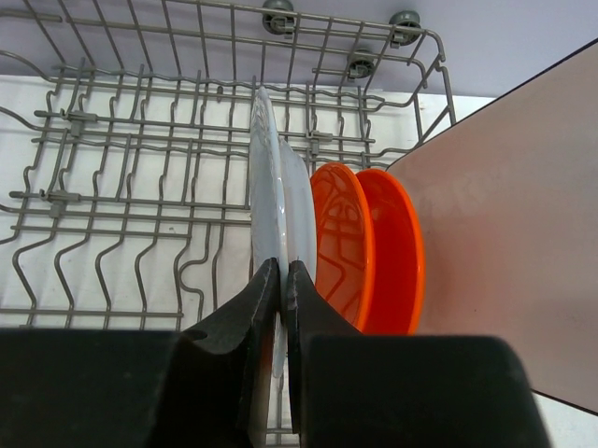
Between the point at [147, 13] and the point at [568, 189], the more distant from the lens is the point at [147, 13].
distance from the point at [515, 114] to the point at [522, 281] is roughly 9 cm
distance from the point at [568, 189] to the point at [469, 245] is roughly 7 cm
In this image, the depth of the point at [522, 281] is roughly 18 cm.
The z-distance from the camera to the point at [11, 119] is 35 cm.
